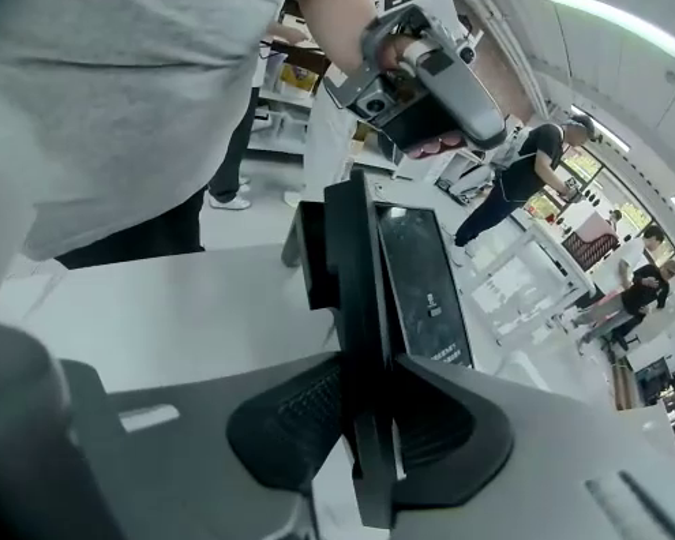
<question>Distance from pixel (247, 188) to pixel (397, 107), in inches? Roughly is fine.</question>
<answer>58 in</answer>
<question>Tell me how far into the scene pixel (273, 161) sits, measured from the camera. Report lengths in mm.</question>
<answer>1688 mm</answer>
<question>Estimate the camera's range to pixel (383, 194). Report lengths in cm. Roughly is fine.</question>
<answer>205 cm</answer>
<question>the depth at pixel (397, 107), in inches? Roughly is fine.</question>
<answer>6 in</answer>
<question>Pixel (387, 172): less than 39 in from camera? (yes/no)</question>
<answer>no</answer>
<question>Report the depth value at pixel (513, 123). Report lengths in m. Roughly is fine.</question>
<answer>2.57 m</answer>
